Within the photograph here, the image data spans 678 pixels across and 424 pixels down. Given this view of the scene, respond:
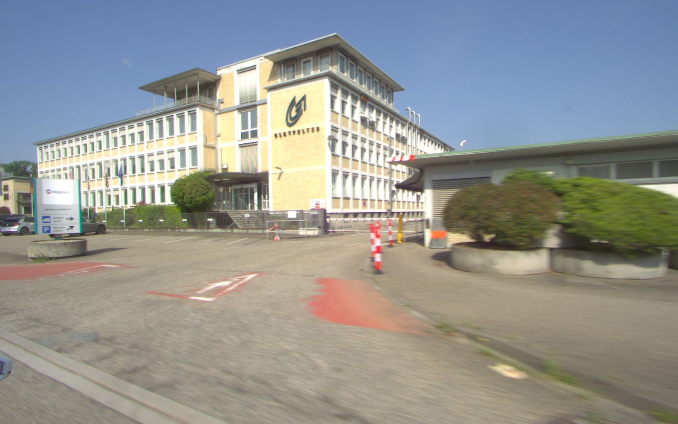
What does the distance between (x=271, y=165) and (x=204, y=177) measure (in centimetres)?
796

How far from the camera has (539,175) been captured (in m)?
9.67

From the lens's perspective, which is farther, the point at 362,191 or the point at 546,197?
the point at 362,191

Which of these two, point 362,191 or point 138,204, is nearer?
point 362,191

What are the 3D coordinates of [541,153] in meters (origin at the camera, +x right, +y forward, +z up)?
(6.45, 11.74, 1.78)

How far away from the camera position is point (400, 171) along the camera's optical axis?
138 ft

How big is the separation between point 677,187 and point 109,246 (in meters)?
22.2

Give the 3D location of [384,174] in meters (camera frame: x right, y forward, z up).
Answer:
(4.77, 38.12, 3.73)

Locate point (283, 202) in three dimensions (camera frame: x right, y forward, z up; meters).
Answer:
(-4.70, 30.82, 0.79)

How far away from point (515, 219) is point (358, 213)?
2523 cm

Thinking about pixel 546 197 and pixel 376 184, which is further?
pixel 376 184

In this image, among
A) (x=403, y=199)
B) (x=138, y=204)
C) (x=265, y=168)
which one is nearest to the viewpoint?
(x=265, y=168)

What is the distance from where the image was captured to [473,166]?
42.6ft

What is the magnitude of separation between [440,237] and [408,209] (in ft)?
102

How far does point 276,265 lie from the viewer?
10153 millimetres

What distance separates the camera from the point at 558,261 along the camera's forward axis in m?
8.18

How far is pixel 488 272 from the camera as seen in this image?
26.3ft

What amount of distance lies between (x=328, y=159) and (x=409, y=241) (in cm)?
1311

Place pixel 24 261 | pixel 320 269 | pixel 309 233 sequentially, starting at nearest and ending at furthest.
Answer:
pixel 320 269 < pixel 24 261 < pixel 309 233

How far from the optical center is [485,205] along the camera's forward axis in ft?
27.1

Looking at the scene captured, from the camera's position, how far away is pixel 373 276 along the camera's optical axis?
817 cm

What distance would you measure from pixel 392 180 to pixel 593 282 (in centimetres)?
3292

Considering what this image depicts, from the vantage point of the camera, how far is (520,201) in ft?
25.2
